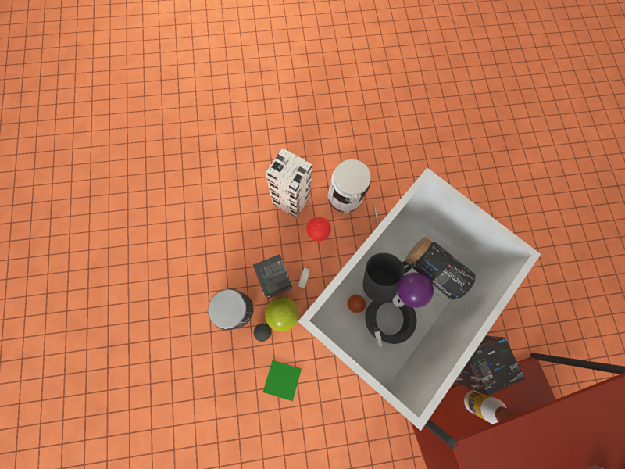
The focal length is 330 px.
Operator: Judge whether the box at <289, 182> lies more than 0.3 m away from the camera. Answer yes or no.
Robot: yes
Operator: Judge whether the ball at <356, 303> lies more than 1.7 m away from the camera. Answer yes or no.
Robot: no
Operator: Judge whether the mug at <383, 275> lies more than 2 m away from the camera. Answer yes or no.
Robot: no
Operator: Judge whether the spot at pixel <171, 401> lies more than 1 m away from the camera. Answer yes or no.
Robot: no
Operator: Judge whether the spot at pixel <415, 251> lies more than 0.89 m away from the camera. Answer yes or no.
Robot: no
